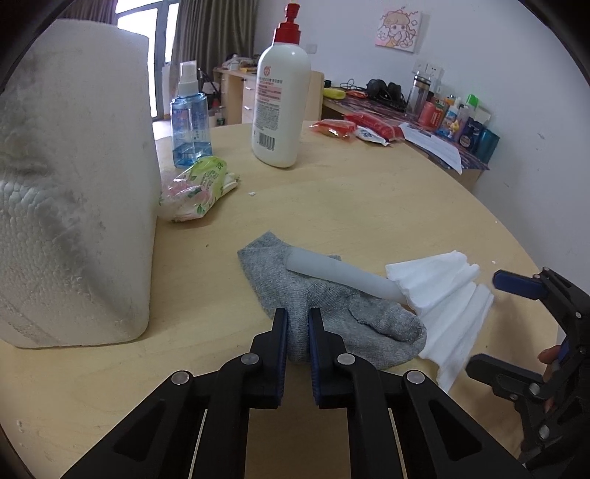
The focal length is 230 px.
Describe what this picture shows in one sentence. Black gripper jaws reach toward a crumpled grey fabric item on a light wooden table, with bottles and a cluttered desk behind it.
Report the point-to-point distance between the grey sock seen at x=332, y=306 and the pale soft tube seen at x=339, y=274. 0.8 in
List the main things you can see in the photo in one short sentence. There is a grey cloth, a whitish strip, a white tissue-like item, a spray bottle, a white pump bottle and black gripper jaws on or over a table.
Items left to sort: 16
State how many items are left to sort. 16 items
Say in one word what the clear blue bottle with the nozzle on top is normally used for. Spraying
